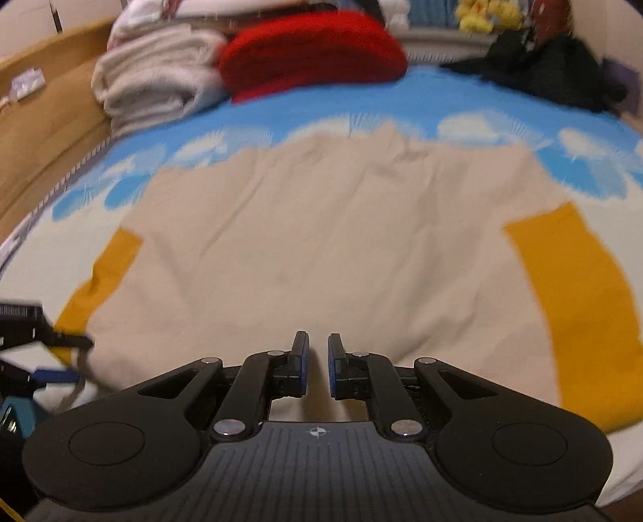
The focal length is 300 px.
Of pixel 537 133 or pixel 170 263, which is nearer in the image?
pixel 170 263

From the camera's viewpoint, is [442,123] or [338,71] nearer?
[442,123]

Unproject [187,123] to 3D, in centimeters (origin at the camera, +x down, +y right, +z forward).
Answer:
(-48.9, -44.3, 84.5)

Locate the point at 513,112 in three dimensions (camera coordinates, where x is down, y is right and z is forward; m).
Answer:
(-0.393, 0.481, 0.558)

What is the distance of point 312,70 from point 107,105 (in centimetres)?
86.0

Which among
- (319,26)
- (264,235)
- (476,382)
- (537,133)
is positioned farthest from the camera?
(319,26)

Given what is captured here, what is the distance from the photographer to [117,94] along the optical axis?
32.25 inches

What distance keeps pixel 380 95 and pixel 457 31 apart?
0.859m

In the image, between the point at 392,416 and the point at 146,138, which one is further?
the point at 146,138

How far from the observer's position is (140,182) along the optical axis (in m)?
0.585

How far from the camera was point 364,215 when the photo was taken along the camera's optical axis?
0.258 meters

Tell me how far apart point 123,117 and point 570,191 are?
56.21 inches

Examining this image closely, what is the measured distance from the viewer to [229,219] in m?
0.284

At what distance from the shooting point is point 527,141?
1.475 feet

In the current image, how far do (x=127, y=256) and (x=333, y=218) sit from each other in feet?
0.847

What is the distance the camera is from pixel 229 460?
0.046m

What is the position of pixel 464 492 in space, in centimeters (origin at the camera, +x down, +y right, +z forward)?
(3.8, 2.4, 3.6)

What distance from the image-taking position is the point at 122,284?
0.287m

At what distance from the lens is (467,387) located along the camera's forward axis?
0.073m

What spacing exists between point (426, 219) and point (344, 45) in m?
0.750

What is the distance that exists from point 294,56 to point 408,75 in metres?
0.385

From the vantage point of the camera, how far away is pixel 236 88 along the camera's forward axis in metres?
0.848

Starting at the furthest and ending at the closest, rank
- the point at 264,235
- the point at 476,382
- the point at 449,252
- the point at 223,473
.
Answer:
the point at 264,235
the point at 449,252
the point at 476,382
the point at 223,473
